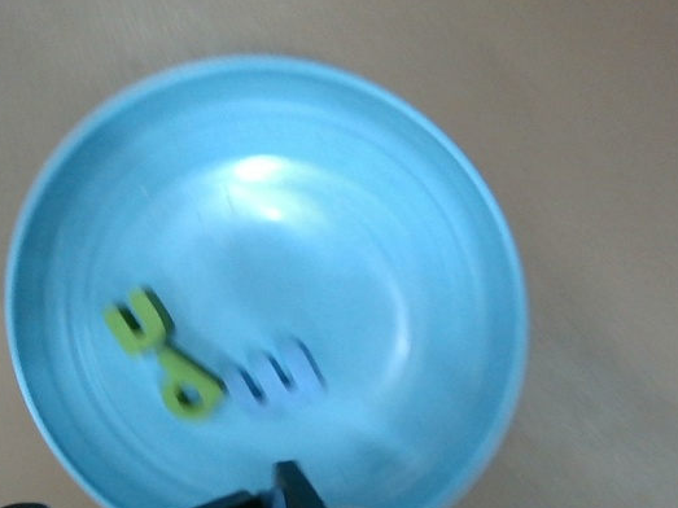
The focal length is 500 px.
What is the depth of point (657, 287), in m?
0.206
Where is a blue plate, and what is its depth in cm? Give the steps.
Pixel: (283, 201)
Edges: (7, 280), (524, 298)
Size in pixels = sqrt((524 - 7)**2 + (298 - 280)**2) = 517 px
Real size ~ 19.7 cm
Distance from the camera = focal length * real size / size in pixels = 500 * 19.7 / 517 = 19.1 cm
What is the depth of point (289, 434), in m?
0.223
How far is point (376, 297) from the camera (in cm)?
20.7
